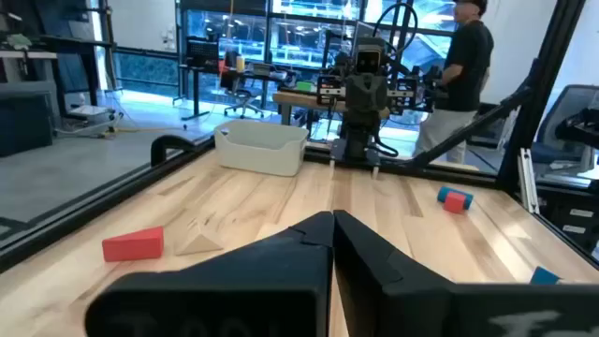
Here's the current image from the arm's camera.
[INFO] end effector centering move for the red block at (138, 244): Left by 8 in, down by 6 in
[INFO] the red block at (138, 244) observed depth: 14 in
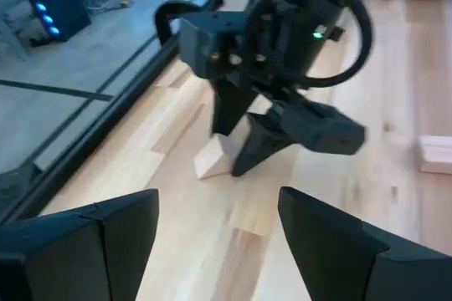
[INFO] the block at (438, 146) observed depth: 9 in
